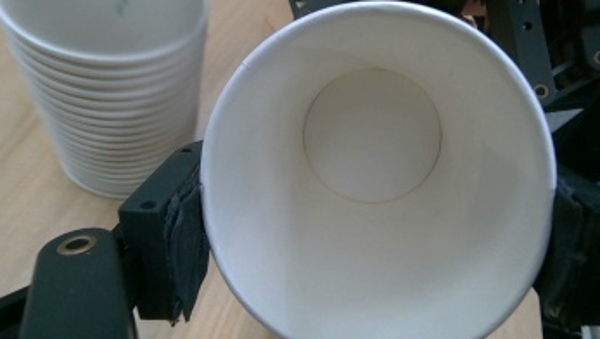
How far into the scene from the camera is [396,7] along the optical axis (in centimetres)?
7.3

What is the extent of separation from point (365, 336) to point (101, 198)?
171mm

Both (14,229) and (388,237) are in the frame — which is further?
(14,229)

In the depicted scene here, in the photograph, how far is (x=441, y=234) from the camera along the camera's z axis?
0.102m

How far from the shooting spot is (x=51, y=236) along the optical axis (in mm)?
188

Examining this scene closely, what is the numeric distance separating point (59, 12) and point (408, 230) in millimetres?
126

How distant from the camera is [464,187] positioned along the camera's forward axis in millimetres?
104

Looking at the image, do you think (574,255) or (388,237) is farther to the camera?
(388,237)

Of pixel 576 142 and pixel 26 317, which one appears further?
pixel 576 142

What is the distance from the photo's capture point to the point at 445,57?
8.4 centimetres

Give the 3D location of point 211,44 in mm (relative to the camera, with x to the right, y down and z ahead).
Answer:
(-67, -96, 288)

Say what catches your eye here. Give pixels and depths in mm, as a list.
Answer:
- cup (376, 179): 138 mm

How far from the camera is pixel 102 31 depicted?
0.397 feet

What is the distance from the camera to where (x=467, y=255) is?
91mm

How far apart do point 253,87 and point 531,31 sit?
0.111 meters

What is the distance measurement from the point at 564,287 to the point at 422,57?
0.194 ft

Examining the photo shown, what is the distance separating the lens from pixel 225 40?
0.966ft

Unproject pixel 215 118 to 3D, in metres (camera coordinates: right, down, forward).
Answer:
(-0.017, -0.011, 0.078)
